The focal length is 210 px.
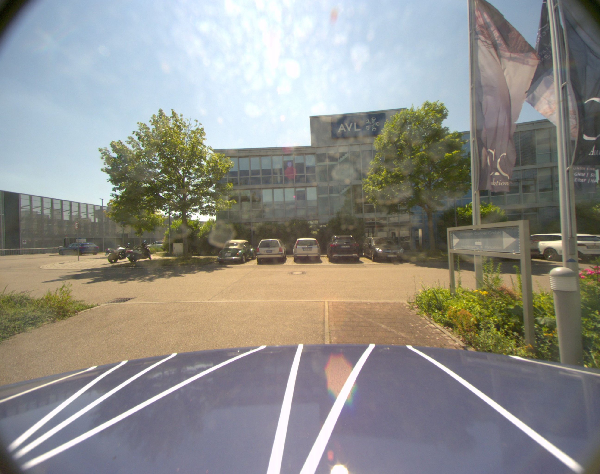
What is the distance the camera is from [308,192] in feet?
74.9

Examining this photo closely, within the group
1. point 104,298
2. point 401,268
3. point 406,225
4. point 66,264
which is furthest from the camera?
point 406,225

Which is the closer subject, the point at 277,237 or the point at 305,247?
the point at 305,247

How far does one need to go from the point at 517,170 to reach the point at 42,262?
93.6 feet

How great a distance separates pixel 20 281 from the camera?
912 cm

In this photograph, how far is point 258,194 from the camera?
24019mm

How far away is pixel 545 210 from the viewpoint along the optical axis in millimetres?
19289

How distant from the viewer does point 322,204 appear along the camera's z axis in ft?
80.0

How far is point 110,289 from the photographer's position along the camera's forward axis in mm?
7431

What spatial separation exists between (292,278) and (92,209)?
2000 inches

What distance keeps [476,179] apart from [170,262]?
51.0ft

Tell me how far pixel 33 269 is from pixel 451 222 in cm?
3022

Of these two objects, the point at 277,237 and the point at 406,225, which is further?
the point at 406,225

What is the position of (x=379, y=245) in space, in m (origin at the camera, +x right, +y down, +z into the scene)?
(5.83, 0.46, 15.62)

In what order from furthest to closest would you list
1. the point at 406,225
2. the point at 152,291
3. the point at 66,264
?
the point at 406,225 → the point at 66,264 → the point at 152,291

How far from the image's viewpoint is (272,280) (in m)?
8.58

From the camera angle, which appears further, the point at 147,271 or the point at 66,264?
the point at 66,264

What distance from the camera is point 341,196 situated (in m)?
23.3

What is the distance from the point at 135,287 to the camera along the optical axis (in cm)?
769

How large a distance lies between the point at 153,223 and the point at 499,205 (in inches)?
1350

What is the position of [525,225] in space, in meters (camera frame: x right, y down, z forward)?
(21.19, -1.35, 19.87)

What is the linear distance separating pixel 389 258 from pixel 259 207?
15277mm

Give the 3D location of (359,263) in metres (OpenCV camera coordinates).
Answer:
(3.59, 1.47, 12.87)
